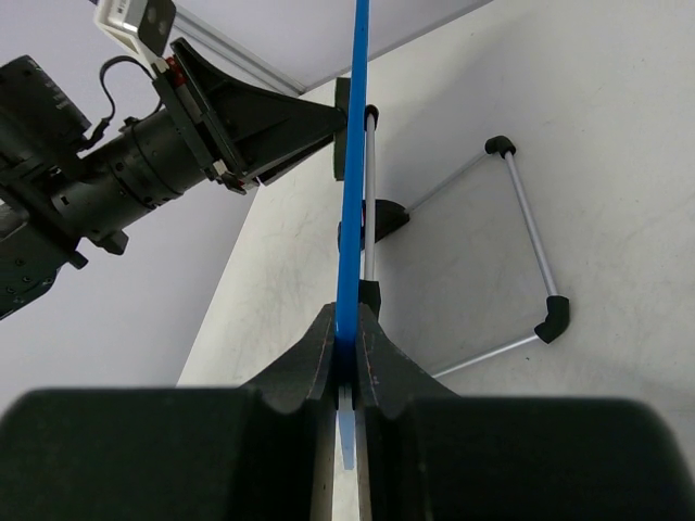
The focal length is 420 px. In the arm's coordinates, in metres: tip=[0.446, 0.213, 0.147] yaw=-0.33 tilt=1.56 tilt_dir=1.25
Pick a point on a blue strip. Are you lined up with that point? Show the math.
Blue strip: at (351, 232)
Going straight down, the gripper lands at: (551, 399)
Offset right in the picture: about 0.031 m (measured parallel to the ground, though from here the point appears left of the landing spot)
Offset up in the picture: about 0.006 m
Picture right, in the arm's axes = (cos(yaw), sin(yaw)) = (cos(-0.33), sin(-0.33)) = (0.946, -0.324)
Picture up, in the arm's axes = (-sin(yaw), cos(yaw)) = (0.324, 0.946)
Move = offset right * picture right + offset up * picture up = 0.031 * (0.946, -0.324) + 0.006 * (0.324, 0.946) = (0.031, -0.004) m
Goal = tip + move = (0.446, 0.213) + (0.031, -0.004) = (0.477, 0.209) m
Distance to move = sqrt(0.031^2 + (-0.004)^2) = 0.031 m
Lined up (within 0.02 m)? 0.031 >= 0.02, so no
